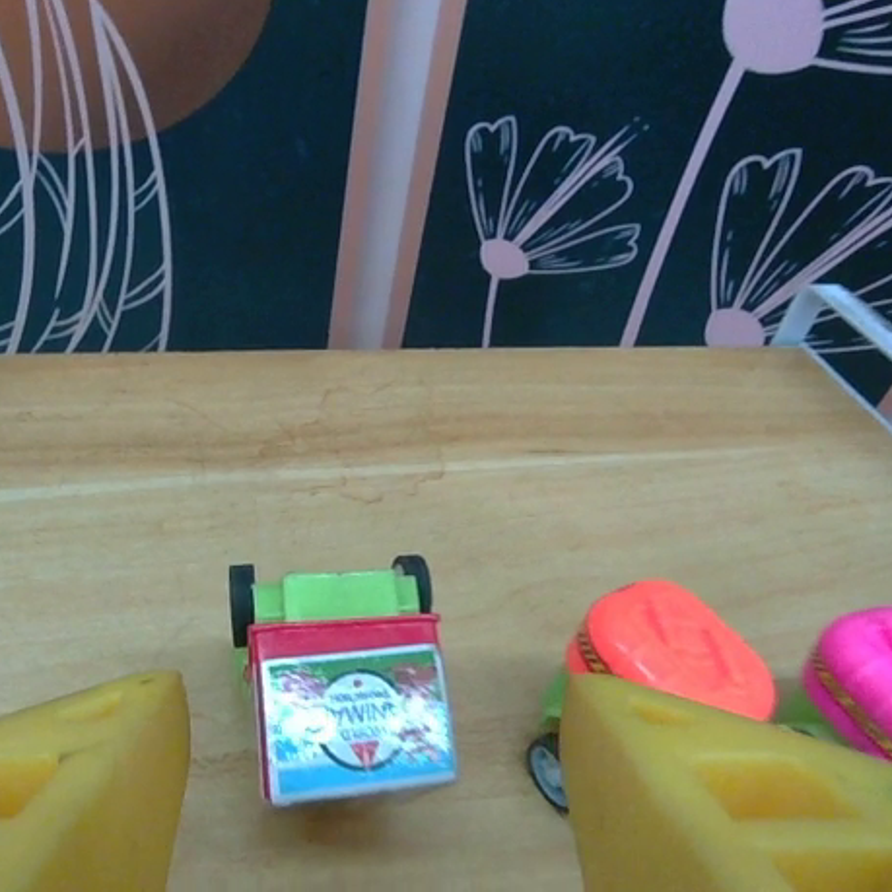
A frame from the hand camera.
To get farther from the orange-topped vehicle, which way should the gripper slide sideways in the camera's view, left or right?
left
Once the picture is given a quarter turn to the left, is the orange-topped vehicle positioned higher or lower than the green car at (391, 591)?
higher
